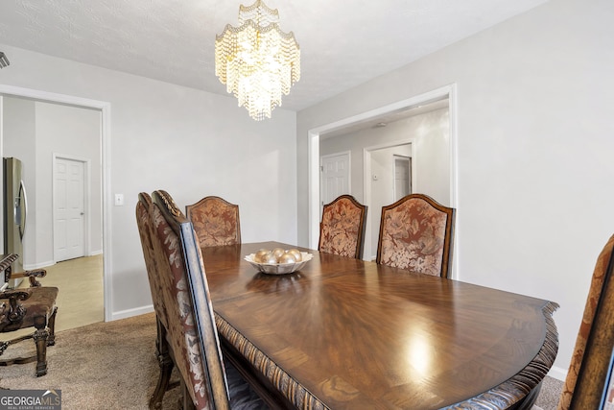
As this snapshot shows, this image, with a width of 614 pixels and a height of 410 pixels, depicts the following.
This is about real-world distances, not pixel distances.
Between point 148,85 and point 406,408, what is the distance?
3.45 m

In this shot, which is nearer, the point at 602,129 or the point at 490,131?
the point at 602,129

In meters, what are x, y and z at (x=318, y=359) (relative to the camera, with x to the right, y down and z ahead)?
(0.03, 0.36, 0.67)

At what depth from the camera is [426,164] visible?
418 centimetres

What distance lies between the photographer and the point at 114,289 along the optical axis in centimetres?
280

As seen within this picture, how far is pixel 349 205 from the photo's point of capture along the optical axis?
88.4 inches

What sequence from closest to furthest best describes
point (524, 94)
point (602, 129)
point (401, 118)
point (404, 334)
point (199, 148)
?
1. point (404, 334)
2. point (602, 129)
3. point (524, 94)
4. point (199, 148)
5. point (401, 118)

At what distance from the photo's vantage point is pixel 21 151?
4820mm

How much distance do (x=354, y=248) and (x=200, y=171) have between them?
2086 mm

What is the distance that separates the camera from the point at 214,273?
1512mm

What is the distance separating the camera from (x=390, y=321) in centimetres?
88

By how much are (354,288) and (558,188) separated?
160 cm

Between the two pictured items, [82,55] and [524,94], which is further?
[82,55]

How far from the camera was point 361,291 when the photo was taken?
1.18 metres

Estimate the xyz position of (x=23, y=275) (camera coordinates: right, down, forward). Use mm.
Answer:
(-2070, 511, 2141)

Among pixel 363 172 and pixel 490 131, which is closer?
pixel 490 131

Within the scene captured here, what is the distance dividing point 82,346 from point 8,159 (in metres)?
3.13

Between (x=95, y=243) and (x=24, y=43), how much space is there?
16.0 feet

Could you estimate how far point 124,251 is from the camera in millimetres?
2859

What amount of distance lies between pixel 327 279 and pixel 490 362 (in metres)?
0.77

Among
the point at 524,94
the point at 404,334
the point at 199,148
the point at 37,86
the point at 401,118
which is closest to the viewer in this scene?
the point at 404,334

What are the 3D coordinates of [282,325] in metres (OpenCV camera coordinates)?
(-0.07, 0.35, 0.86)

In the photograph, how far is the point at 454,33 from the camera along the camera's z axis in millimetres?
2227
